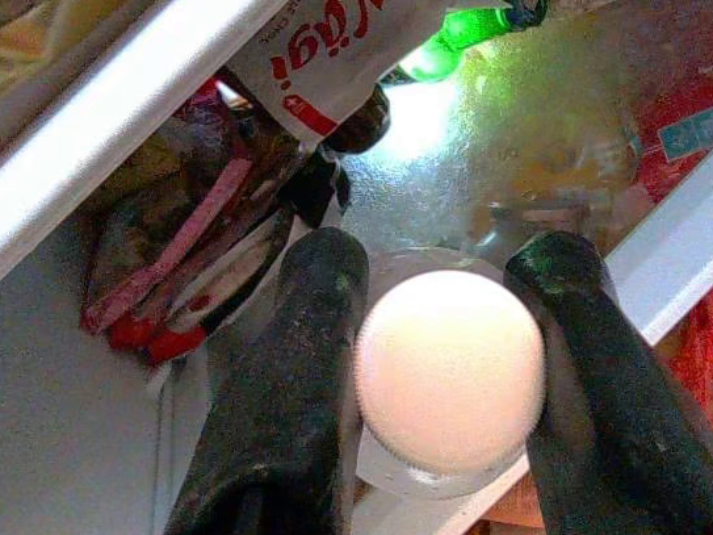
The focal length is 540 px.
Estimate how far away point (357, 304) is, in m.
0.081
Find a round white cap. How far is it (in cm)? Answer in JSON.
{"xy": [449, 367], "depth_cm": 7.5}
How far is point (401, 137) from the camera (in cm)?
39.0
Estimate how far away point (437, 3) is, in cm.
29.2
